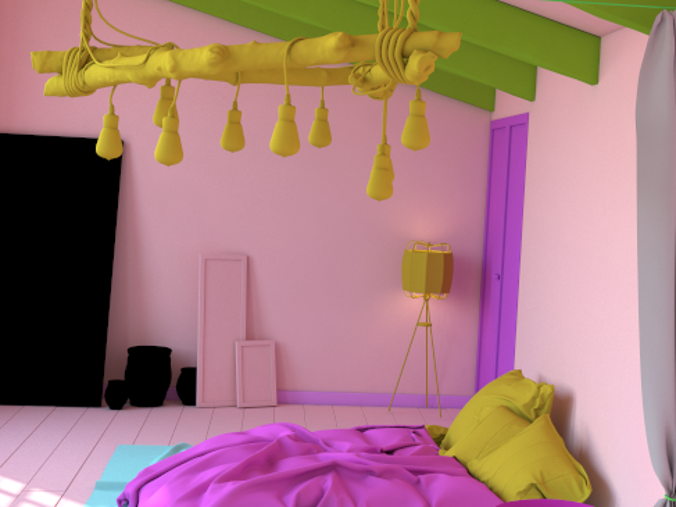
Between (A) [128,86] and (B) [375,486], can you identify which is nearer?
(B) [375,486]

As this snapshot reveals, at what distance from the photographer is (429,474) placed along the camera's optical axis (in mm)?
6824

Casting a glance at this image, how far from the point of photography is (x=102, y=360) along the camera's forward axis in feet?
34.3

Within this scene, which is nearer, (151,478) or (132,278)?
(151,478)

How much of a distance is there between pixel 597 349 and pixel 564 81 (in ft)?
6.68

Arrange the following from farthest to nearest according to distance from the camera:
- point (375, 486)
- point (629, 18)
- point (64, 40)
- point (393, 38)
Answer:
point (64, 40) → point (375, 486) → point (629, 18) → point (393, 38)

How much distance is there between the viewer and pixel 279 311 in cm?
1088

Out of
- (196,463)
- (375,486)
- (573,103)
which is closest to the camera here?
(375,486)

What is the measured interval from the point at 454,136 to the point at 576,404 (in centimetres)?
402

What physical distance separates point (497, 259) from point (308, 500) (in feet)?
14.1

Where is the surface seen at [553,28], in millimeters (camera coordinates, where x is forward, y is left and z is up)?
(7131, -1266, 1327)

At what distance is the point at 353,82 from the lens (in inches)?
180

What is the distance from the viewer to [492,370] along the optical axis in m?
10.2

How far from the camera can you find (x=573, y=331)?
24.6 ft

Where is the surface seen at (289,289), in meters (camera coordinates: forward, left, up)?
(10.87, 0.41, -0.31)

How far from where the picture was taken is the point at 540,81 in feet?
28.9

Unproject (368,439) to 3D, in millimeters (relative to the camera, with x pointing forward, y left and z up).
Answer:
(7860, -199, -1168)

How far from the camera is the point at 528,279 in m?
8.95

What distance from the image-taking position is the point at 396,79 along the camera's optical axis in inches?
162

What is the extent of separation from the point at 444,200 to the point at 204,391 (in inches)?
103

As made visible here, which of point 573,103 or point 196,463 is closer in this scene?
point 196,463

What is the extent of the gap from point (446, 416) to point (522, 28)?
14.6 ft

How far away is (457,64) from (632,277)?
123 inches
